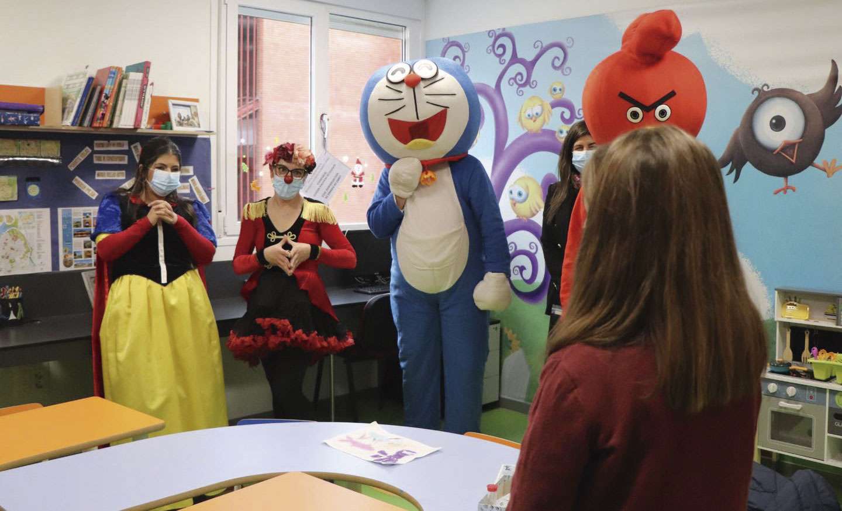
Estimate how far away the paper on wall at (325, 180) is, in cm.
332.8
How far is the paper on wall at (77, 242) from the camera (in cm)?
343.9
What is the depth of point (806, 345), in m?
3.264
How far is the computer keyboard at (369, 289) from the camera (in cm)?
424.2
